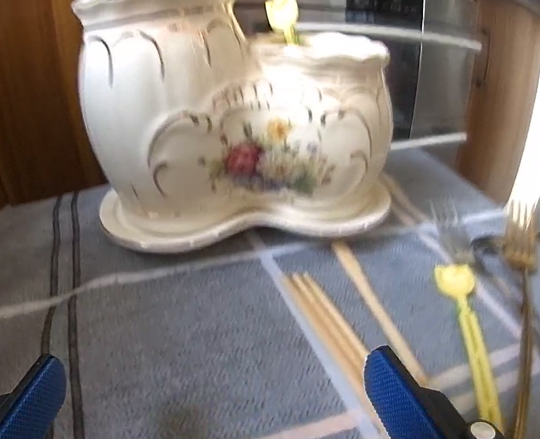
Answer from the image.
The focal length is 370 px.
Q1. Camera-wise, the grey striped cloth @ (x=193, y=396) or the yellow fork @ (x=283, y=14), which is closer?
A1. grey striped cloth

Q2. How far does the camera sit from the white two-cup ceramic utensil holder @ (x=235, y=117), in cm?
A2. 17.2

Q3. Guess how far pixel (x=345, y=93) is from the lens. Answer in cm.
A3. 17.2

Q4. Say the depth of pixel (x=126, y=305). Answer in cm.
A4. 18.3

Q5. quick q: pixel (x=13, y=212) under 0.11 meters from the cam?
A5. no

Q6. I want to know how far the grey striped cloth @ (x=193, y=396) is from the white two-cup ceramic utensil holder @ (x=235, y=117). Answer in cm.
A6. 12.7

